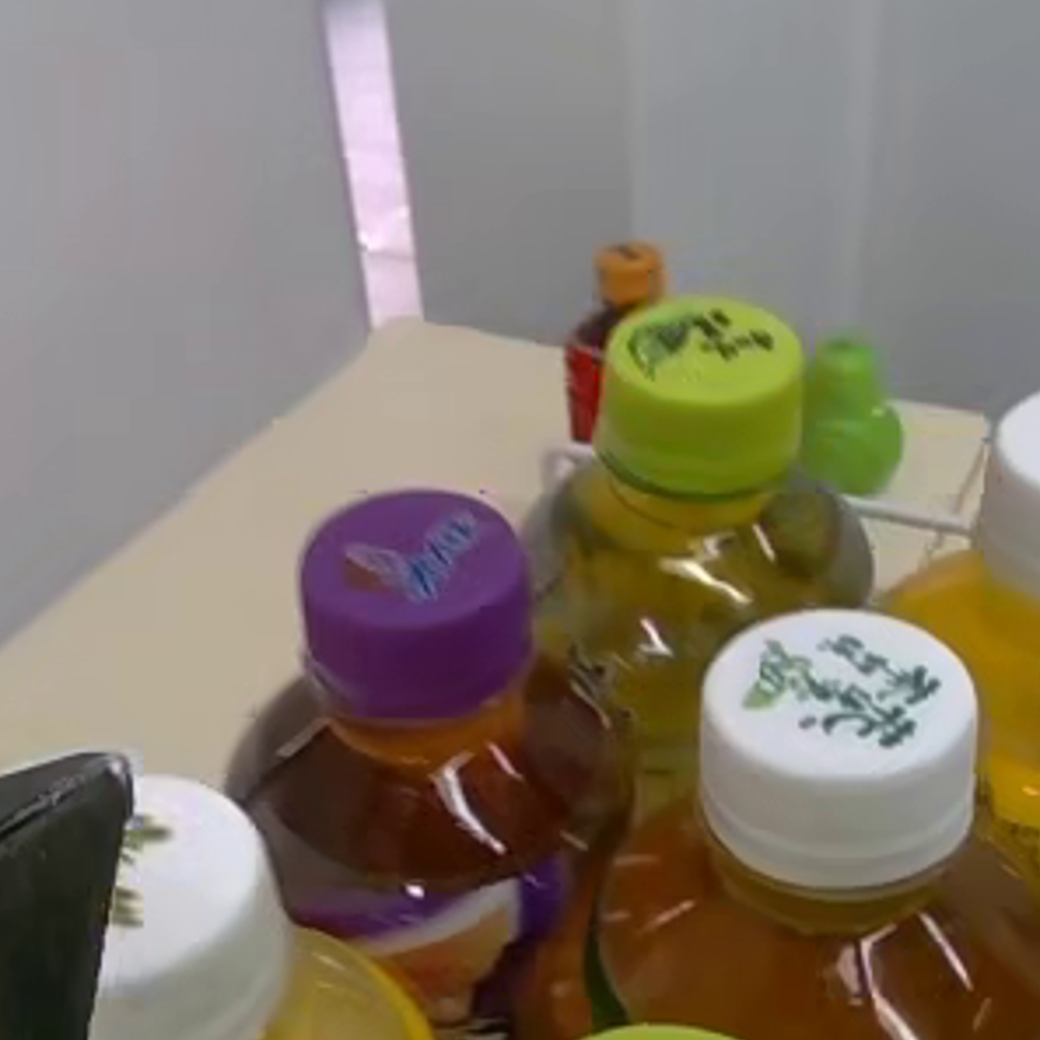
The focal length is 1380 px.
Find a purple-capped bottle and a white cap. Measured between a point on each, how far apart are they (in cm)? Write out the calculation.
Purple-capped bottle: at (435, 786), depth ≈ 19.6 cm
White cap: at (842, 712), depth ≈ 15.6 cm
Gap across the image ≈ 4.9 cm
Depth gap = 19.6 - 15.6 = 4.0 cm
Straight-line distance = √(gap across the image² + depth gap²) = √(4.9² + 4.0²) = 6.3 cm
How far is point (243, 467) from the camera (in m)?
0.800
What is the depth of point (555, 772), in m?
0.199
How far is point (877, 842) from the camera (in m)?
0.155
